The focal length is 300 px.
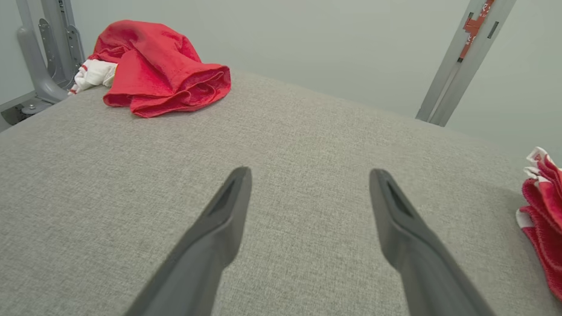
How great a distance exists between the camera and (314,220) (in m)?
0.23

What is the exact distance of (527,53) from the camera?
0.58 metres

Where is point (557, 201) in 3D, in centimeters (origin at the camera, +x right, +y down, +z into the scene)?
(22.6, 3.5, 22.0)

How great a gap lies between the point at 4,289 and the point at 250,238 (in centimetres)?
14.5

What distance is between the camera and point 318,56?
0.72 meters

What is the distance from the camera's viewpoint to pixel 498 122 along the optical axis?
674mm

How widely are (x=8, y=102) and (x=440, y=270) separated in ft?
3.36

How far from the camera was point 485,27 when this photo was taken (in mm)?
585

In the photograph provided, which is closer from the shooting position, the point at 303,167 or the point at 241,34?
the point at 303,167

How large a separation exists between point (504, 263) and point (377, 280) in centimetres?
11.6

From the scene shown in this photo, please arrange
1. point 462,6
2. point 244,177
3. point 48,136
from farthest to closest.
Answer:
1. point 462,6
2. point 48,136
3. point 244,177

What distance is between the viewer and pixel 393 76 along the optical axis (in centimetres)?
69.4

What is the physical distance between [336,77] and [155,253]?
25.16 inches

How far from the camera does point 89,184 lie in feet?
0.78

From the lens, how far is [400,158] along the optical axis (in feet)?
1.04

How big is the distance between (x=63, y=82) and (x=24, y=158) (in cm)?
78.6

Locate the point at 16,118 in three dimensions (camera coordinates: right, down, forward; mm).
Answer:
(-723, -108, 827)

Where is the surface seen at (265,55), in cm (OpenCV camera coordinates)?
(-3.7, -26.1, 75.4)

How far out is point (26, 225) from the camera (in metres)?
0.20

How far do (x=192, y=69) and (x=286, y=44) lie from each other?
44.7cm

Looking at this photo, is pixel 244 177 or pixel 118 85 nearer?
pixel 244 177

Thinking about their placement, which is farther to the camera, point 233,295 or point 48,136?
point 48,136

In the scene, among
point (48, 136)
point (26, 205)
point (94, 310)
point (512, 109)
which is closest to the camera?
point (94, 310)
